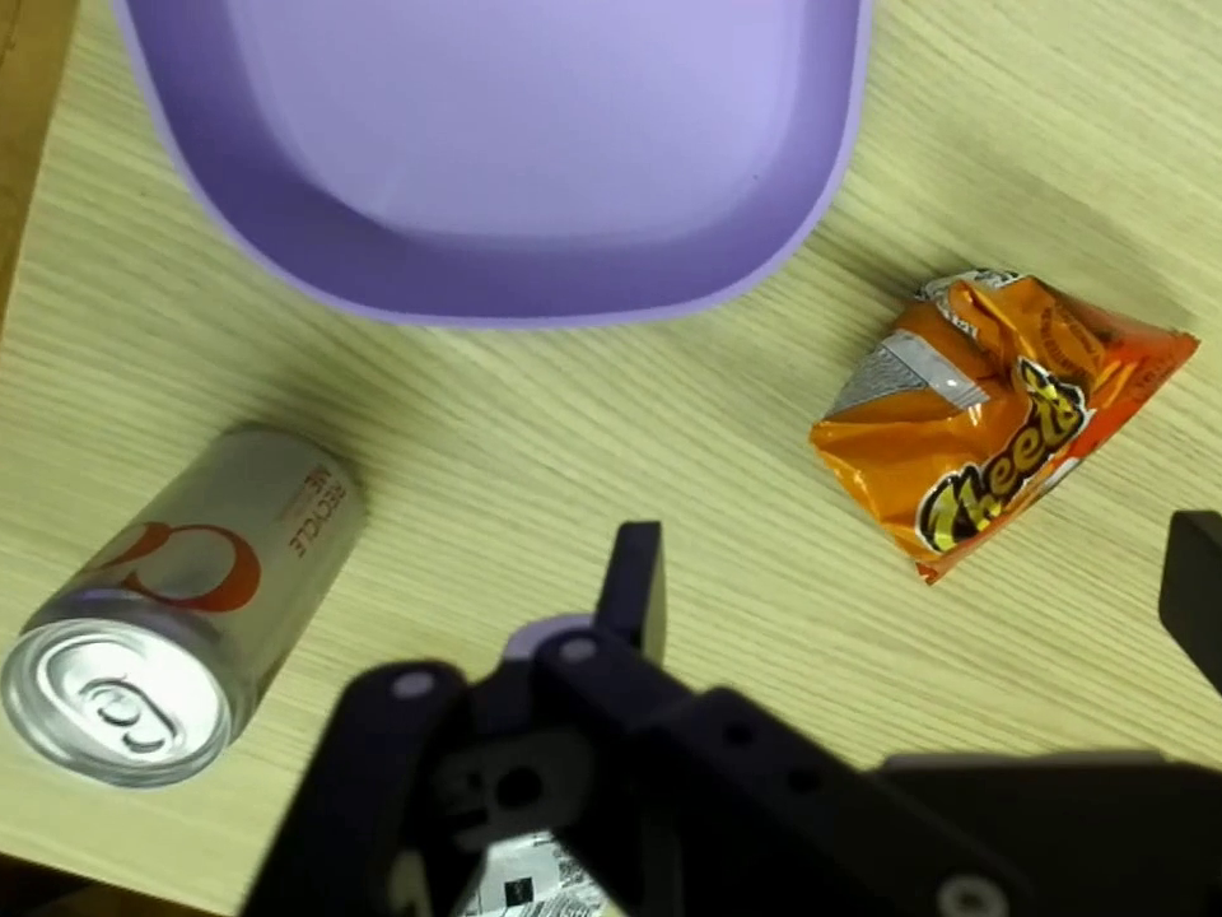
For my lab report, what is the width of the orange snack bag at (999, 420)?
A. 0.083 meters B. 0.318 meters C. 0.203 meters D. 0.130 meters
A.
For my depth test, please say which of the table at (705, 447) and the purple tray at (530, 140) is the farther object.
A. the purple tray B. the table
B.
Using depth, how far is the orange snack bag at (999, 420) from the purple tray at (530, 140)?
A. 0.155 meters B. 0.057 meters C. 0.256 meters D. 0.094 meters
A.
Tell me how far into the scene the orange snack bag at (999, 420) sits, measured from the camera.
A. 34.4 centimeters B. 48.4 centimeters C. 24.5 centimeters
C.
